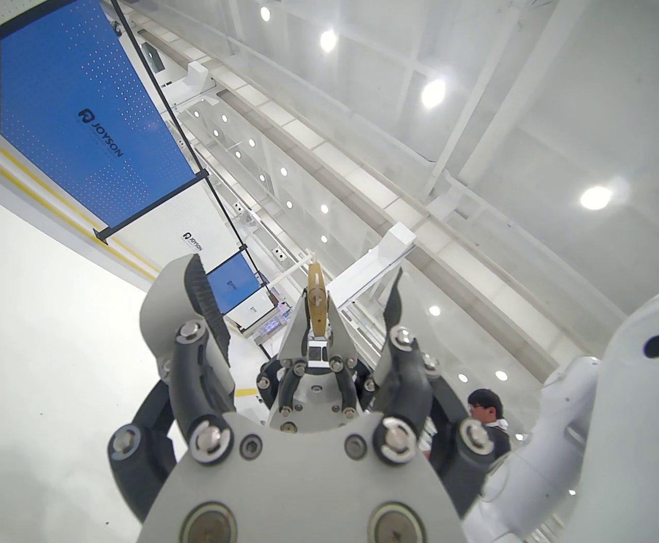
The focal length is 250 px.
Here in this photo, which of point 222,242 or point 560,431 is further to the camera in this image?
point 222,242

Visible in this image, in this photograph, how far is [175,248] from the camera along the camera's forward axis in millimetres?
2868

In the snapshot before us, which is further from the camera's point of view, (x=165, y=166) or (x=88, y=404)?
(x=165, y=166)

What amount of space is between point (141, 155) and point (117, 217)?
0.632 meters

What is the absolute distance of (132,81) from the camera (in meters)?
1.566

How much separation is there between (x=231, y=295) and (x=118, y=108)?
123.41 inches

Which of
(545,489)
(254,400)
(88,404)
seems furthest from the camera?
(254,400)

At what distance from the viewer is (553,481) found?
303 mm

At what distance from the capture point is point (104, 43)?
1.324m

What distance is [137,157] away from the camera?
6.345ft

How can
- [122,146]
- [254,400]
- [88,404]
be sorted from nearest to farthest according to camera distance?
[88,404]
[122,146]
[254,400]

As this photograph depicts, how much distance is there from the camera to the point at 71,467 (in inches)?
7.66

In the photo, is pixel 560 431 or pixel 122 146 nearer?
pixel 560 431

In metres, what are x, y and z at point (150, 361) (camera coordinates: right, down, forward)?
(-0.294, 0.158, 0.437)

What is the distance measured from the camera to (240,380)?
3192 millimetres

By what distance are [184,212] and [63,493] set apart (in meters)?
2.825

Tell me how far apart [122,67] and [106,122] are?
38.6 cm

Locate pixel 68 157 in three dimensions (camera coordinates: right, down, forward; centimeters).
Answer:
(-172.9, -83.6, 161.2)

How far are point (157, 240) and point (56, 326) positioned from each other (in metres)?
2.732

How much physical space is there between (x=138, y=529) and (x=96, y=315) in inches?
12.22

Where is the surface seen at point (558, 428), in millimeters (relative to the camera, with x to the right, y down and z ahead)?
(362, 226, 327)

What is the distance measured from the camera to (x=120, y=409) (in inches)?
11.84

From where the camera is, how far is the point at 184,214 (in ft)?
8.572
